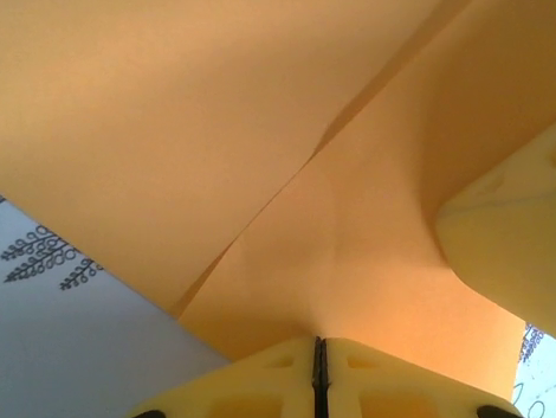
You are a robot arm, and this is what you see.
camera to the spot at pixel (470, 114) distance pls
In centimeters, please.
approximately 10.7 centimeters
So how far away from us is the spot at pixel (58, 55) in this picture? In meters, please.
approximately 0.078 meters
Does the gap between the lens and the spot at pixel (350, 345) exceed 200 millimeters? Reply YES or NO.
NO
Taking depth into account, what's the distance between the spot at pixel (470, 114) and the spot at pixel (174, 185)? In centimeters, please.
approximately 7.1 centimeters
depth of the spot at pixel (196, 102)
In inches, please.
approximately 3.4 inches
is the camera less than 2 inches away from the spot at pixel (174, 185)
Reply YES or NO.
NO
